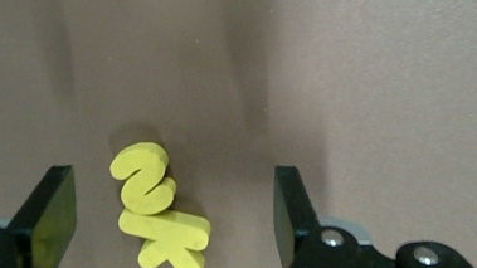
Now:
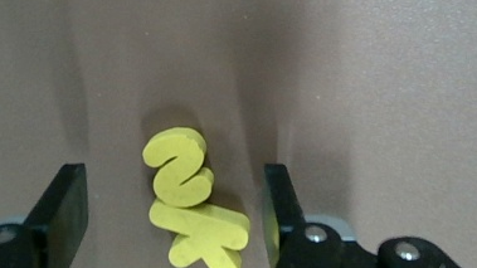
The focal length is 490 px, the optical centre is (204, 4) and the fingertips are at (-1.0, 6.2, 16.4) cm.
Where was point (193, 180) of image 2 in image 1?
[156, 189]
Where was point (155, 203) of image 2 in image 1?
[123, 212]
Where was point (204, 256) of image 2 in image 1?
[170, 257]
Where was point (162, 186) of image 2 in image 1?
[129, 196]
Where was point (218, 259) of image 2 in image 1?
[182, 260]
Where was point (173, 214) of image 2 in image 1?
[140, 221]
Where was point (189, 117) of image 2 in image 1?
[151, 133]
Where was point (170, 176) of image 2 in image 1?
[136, 187]
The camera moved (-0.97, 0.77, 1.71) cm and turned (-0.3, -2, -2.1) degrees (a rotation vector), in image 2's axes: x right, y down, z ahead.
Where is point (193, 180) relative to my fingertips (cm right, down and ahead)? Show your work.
Match in image 1: (156, 189)
Lens distortion: small
Without the rotation = (156, 189) rotated by (0.3, 2, 2.1) degrees = (167, 184)
Shift in x = 167 − 193 = -26 px
Pixels from centre = 167 − 204 = -37 px
Depth = (focal length × move right − pixels from centre × move ahead) ÷ shift = (490 × (-0.97) − (-37) × 1.71) ÷ (-26) = (-475.3 − (-63.27)) ÷ (-26) = -412.03 ÷ (-26) = 15.8 cm
Right of the camera = (x − centre x) × depth ÷ focal length = (193 − 204) × 15.8 ÷ 490 = -0.4 cm
Down from the camera = (y − centre y) × depth ÷ focal length = (180 − 4) × 15.8 ÷ 490 = 5.7 cm
From the fingertips = (right, down, depth) − fingertips = (-0.4, 5.7, 15.8) − (-1.0, 6.2, 16.4) = (0.6, -0.5, -0.6) cm
Would the fingertips close on that exact spot? yes
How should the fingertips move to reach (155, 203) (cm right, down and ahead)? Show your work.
Match in image 1: (123, 212)
Lens distortion: small
Without the rotation = (123, 212) rotated by (0.3, 2, 2.1) degrees = (133, 205)
Shift in x = 133 − 155 = -22 px
Pixels from centre = 133 − 204 = -71 px
Depth = (focal length × move right − pixels from centre × move ahead) ÷ shift = (490 × (-0.97) − (-71) × 1.71) ÷ (-22) = (-475.3 − (-121.41)) ÷ (-22) = -353.89 ÷ (-22) = 16.1 cm
Right of the camera = (x − centre x) × depth ÷ focal length = (155 − 204) × 16.1 ÷ 490 = -1.6 cm
Down from the camera = (y − centre y) × depth ÷ focal length = (203 − 4) × 16.1 ÷ 490 = 6.5 cm
From the fingertips = (right, down, depth) − fingertips = (-1.6, 6.5, 16.1) − (-1.0, 6.2, 16.4) = (-0.6, 0.3, -0.3) cm
Would the fingertips close on that exact spot? yes
